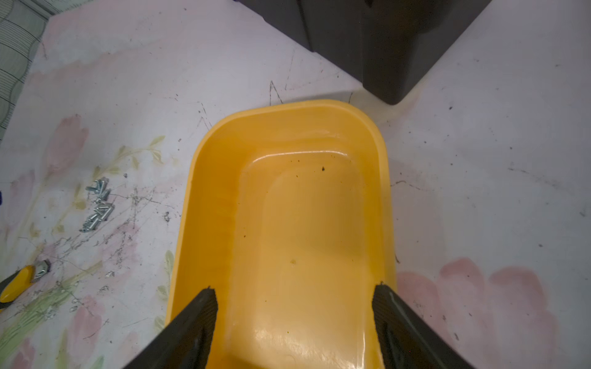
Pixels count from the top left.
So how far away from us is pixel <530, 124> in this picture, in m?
0.171 meters
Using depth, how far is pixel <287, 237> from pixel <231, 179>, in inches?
3.3 inches
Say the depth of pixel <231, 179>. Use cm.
23.0 centimeters
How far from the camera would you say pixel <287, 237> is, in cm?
21.0 centimeters
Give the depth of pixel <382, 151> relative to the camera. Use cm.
13.8 centimeters
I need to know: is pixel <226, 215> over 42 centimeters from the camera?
Nope
